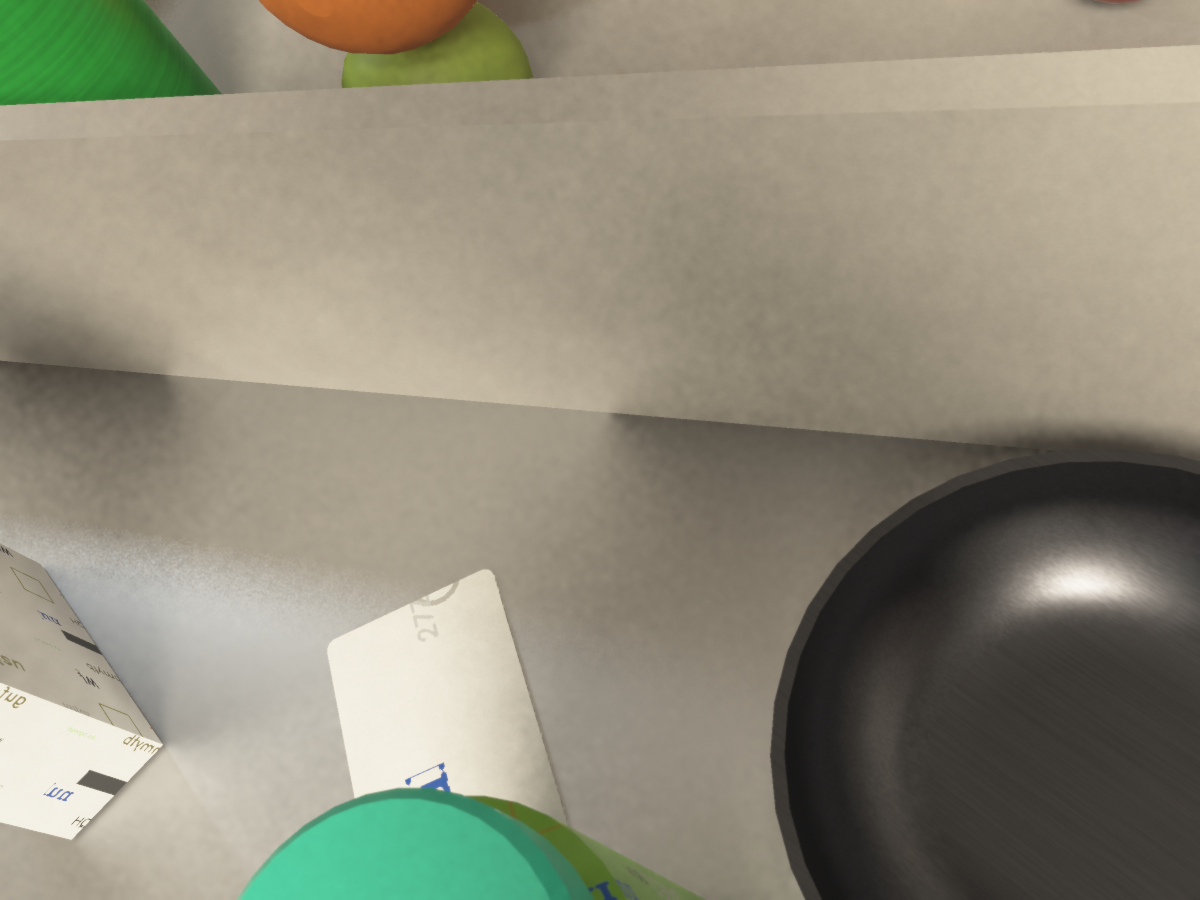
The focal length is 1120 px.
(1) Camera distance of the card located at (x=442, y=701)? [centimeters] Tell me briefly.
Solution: From the viewpoint of this photo, the card located at (x=442, y=701) is 30.2 cm away.
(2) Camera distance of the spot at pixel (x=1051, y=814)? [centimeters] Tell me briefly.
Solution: From the viewpoint of this photo, the spot at pixel (x=1051, y=814) is 23.8 cm away.
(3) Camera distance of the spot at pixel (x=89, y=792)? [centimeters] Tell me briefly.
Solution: From the viewpoint of this photo, the spot at pixel (x=89, y=792) is 31.5 cm away.
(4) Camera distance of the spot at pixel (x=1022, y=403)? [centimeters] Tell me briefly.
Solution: From the viewpoint of this photo, the spot at pixel (x=1022, y=403) is 26.4 cm away.
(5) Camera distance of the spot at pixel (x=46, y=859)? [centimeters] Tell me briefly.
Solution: From the viewpoint of this photo, the spot at pixel (x=46, y=859) is 32.1 cm away.
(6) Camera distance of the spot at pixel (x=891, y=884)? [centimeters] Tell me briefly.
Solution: From the viewpoint of this photo, the spot at pixel (x=891, y=884) is 23.4 cm away.
